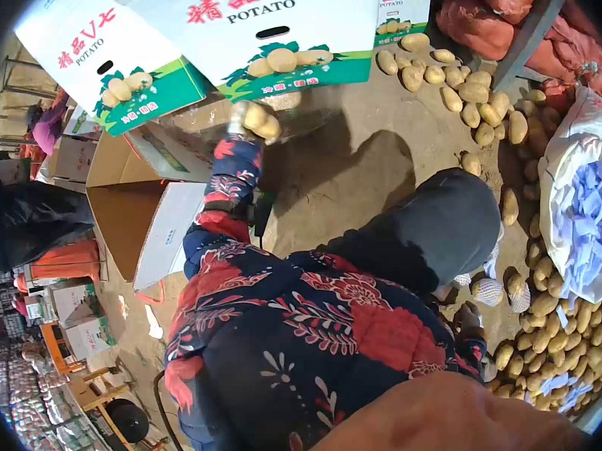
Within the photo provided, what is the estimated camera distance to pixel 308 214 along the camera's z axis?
0.781 meters

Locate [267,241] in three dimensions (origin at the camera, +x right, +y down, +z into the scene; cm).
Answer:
(-12.1, 5.9, 84.3)

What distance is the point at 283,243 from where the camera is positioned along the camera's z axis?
0.826 m

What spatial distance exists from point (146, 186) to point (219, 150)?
0.316 metres

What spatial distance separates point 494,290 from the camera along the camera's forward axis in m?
0.532

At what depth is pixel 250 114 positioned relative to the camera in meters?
0.376

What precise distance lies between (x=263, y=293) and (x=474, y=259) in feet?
0.973

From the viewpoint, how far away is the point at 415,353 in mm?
170

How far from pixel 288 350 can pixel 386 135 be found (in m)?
0.743

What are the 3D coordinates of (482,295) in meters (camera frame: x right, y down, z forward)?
(0.582, 0.221, 0.550)

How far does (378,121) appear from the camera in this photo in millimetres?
696

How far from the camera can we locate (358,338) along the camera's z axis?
0.525ft

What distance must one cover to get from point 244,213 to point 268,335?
0.286m

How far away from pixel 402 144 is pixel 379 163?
10.8 centimetres

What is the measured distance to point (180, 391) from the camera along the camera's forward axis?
10.8 cm

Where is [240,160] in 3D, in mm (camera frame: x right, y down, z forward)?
(-106, -115, 387)

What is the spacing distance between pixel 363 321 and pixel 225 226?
253 millimetres

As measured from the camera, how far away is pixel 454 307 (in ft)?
2.067
